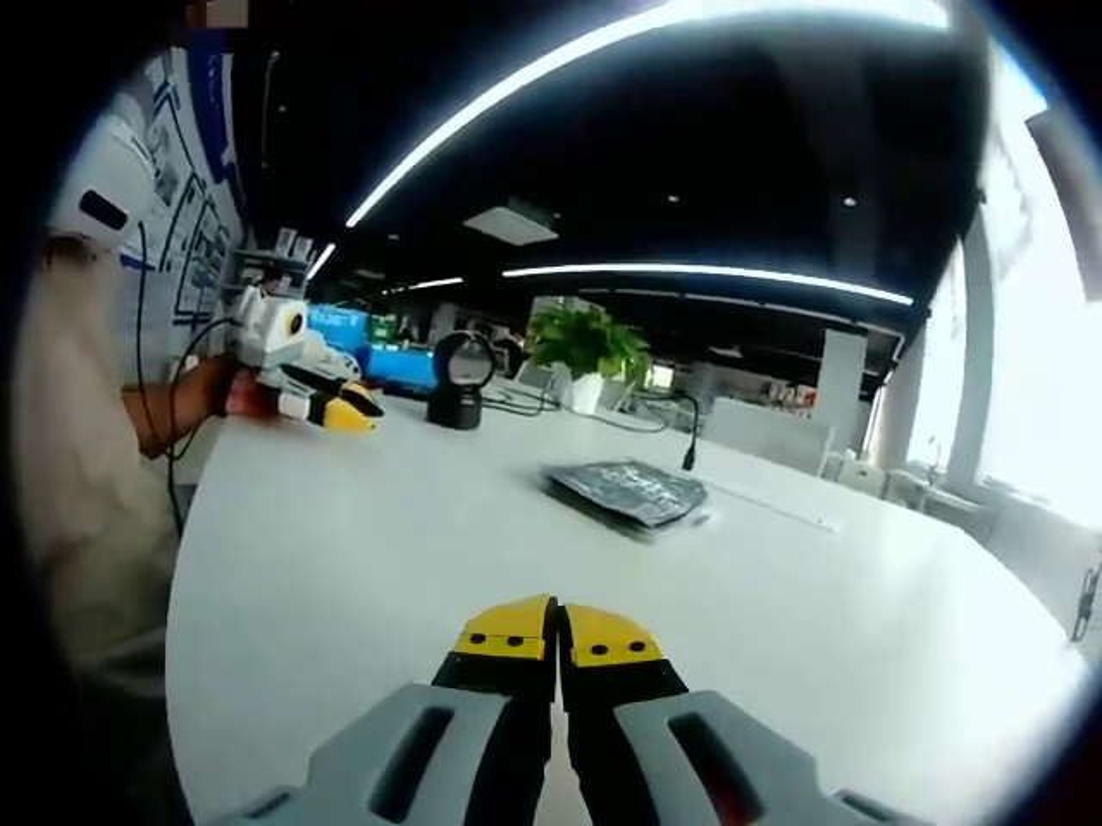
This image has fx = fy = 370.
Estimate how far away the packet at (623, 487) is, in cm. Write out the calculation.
Actual span ~ 14.6 cm
Edges: (552, 466), (693, 509)
Apparent span = sqrt((693 - 552)**2 + (509 - 466)**2) = 147 px
Depth = focal length * actual span / apparent span = 370 * 14.6 / 147 = 36.7 cm
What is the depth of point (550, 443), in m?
0.544
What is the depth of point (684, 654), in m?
0.139
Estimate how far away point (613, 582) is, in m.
0.195
